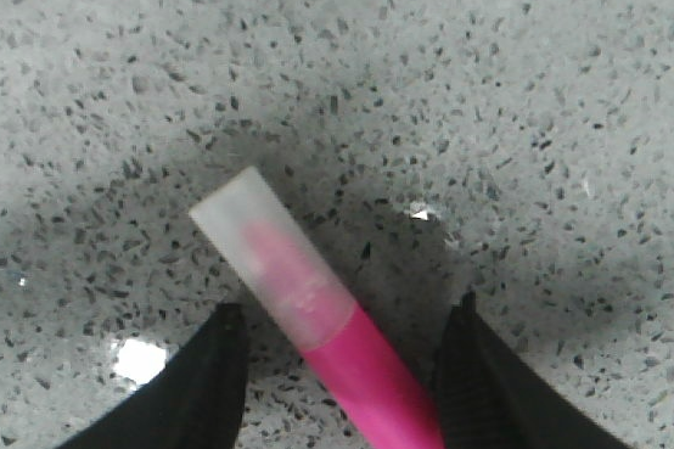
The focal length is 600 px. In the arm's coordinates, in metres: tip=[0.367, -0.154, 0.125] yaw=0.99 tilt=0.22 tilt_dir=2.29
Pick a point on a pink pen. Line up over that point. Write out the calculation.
Pink pen: at (242, 215)
Going straight down, the gripper lands at: (343, 349)
Offset right in the image: about -0.019 m
Offset up in the image: about 0.026 m
Image right, in the arm's axes = (cos(yaw), sin(yaw)) = (cos(0.99), sin(0.99)) = (0.549, 0.836)
Image up, in the arm's axes = (-sin(yaw), cos(yaw)) = (-0.836, 0.549)
Move = offset right * image right + offset up * image up = -0.019 * (0.549, 0.836) + 0.026 * (-0.836, 0.549) = (-0.032, -0.002) m
Target = tip + move = (0.367, -0.154) + (-0.032, -0.002) = (0.335, -0.156) m
Length of the move = sqrt((-0.032)^2 + (-0.002)^2) = 0.032 m
Lined up to begin with (within 0.02 m)? 0.032 >= 0.02, so no
